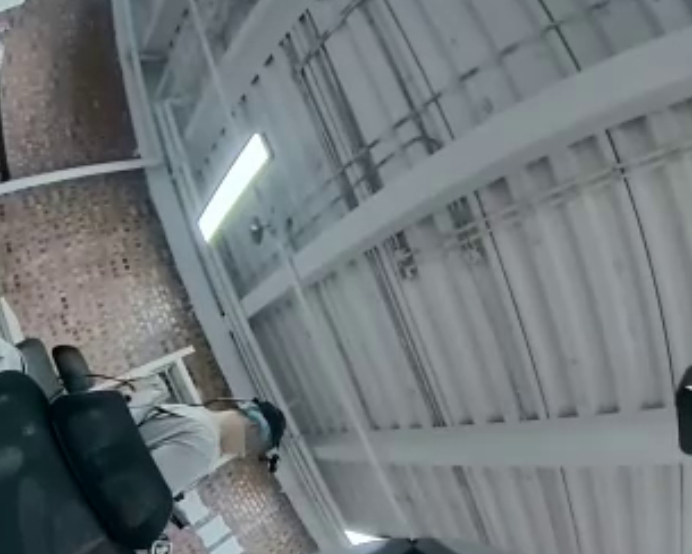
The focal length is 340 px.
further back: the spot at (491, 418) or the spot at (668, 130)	the spot at (491, 418)
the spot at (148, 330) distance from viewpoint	9.7 ft
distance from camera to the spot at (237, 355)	10.9 ft
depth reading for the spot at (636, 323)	4.2 ft
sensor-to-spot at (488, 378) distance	6.3 ft
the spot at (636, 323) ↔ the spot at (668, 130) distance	3.0 ft
